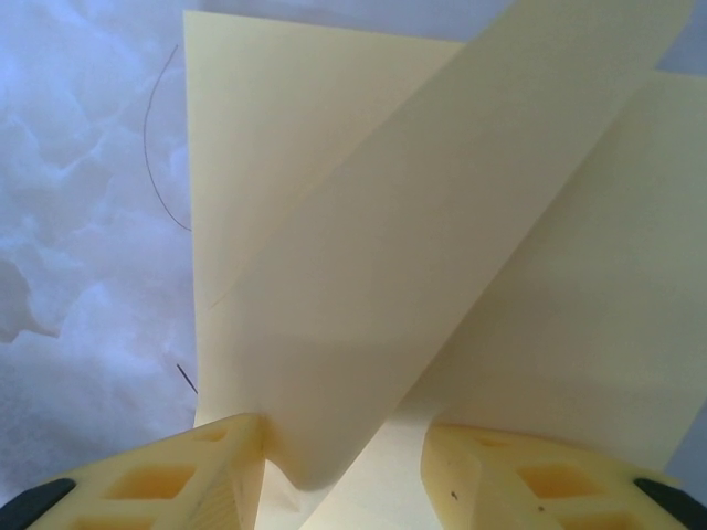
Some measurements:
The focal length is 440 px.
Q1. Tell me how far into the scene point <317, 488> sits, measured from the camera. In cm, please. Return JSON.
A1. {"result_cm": 9.0}

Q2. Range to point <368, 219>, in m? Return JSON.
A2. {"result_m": 0.071}

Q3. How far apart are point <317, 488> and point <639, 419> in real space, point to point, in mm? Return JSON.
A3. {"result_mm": 61}

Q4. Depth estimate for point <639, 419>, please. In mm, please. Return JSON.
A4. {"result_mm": 68}

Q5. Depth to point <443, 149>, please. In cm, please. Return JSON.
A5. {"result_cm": 6.5}

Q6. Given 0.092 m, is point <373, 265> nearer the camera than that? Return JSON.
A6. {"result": true}

